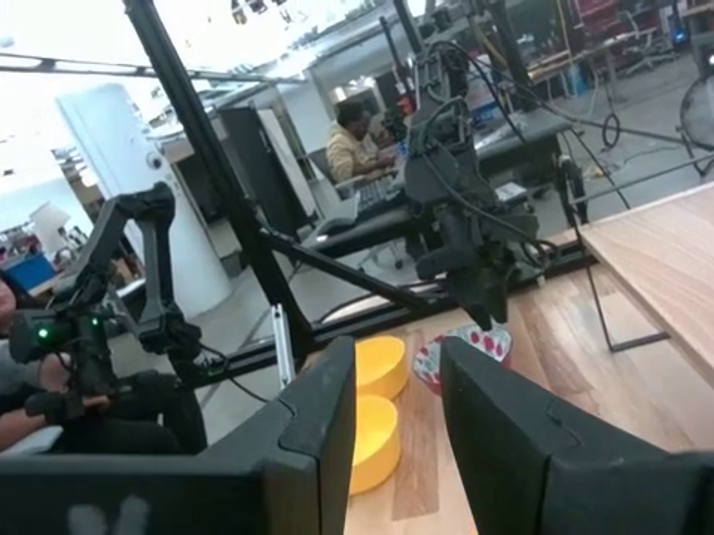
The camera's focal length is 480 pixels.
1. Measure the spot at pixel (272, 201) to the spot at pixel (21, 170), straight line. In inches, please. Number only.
87
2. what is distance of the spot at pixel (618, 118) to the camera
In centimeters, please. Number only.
413
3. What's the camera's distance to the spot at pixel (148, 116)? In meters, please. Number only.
4.32
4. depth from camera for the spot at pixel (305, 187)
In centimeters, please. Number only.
489
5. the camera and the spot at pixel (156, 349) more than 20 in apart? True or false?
True
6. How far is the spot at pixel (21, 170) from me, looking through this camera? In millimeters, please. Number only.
4190
